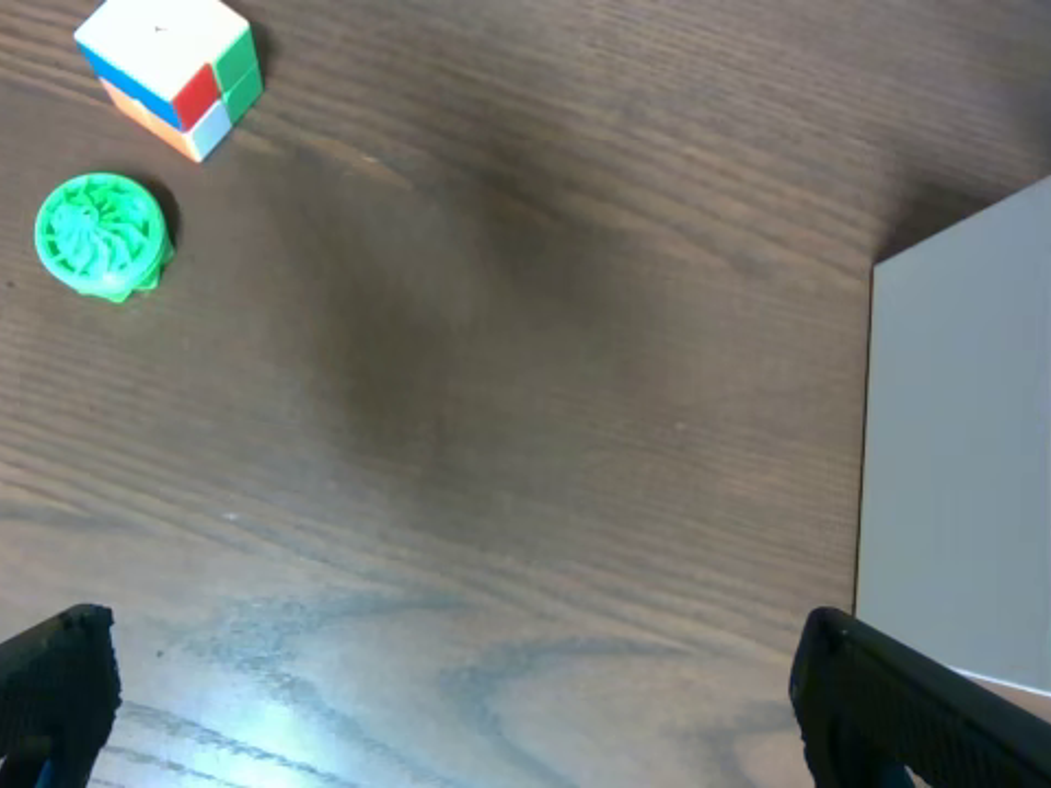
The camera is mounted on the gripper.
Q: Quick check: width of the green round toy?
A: 5.5 cm.
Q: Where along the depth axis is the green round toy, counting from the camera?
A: 29.6 cm.
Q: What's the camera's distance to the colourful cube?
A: 28.5 cm.
